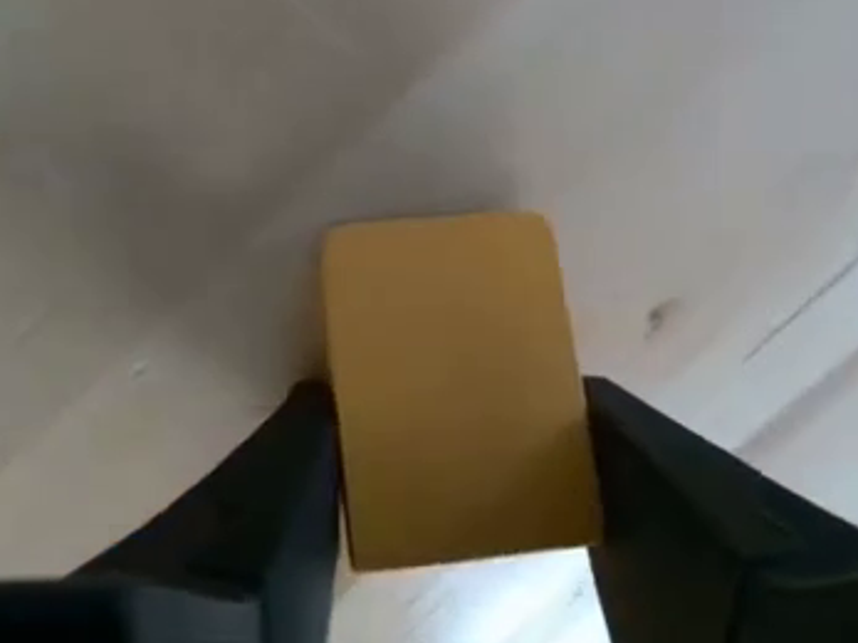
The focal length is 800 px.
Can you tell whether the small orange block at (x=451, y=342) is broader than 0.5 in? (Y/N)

Y.

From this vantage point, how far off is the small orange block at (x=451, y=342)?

Roughly 9.6 cm.

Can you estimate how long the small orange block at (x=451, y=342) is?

I'd guess 4.0 cm.

